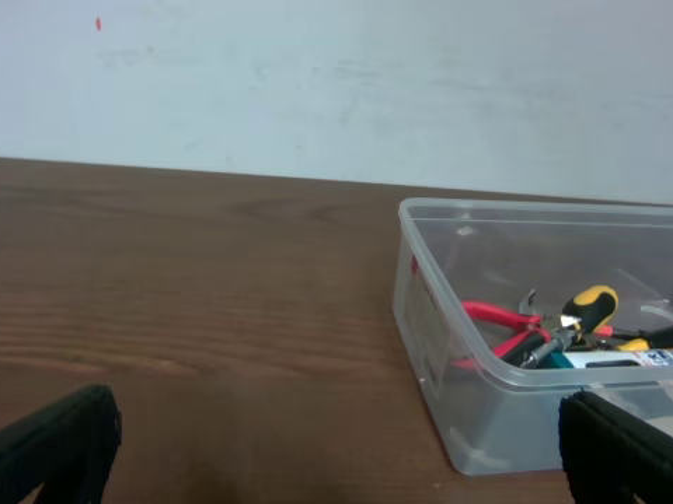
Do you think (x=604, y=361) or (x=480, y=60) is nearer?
(x=604, y=361)

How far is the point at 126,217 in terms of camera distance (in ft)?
1.564

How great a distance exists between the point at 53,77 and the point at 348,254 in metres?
0.403

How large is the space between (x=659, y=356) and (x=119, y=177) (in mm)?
579

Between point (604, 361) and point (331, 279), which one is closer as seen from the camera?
point (604, 361)

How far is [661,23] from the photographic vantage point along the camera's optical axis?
547mm

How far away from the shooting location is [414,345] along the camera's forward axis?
12.85 inches

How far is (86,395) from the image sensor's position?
0.086 m

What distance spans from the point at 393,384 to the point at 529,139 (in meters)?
0.443

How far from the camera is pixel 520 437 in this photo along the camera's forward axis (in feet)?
0.794

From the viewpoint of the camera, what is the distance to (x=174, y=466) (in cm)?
25.4

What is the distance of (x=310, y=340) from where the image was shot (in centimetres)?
35.1

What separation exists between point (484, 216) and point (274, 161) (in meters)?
0.324

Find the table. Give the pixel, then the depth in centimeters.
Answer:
[142,282], 38.9 centimeters

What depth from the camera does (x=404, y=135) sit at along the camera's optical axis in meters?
0.599

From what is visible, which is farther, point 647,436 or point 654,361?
point 654,361

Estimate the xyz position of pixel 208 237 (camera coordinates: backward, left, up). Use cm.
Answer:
(-46.2, 13.0, 1.5)

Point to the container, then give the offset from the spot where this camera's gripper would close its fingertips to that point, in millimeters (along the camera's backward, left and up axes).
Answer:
[449,396], offset (-169, -66, -51)

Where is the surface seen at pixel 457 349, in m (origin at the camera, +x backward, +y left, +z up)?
(-0.241, -0.064, -0.052)
